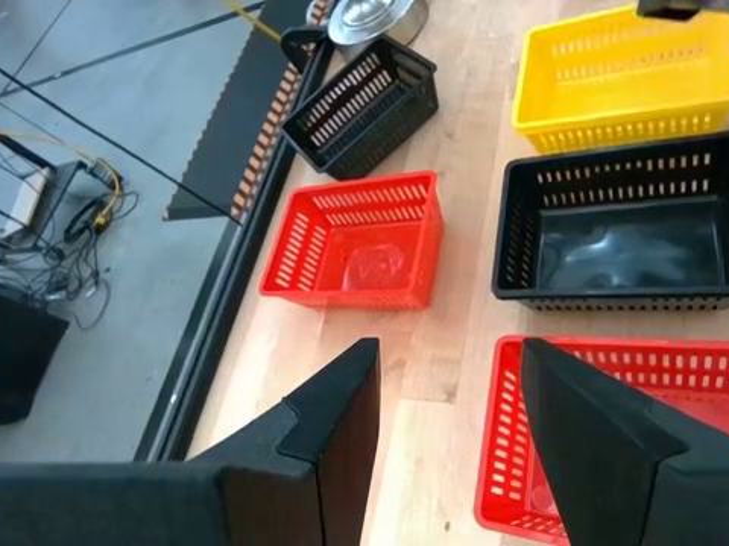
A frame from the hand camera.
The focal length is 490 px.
Best lateral move for the gripper to clear the black basket at (632,232): left.
Relative to the gripper's fingertips, the more distant of the yellow basket at (632,78) and the red basket at (723,379) is the yellow basket.
Vertical direction in the photo, the yellow basket at (632,78) to the black basket at (632,232): down.
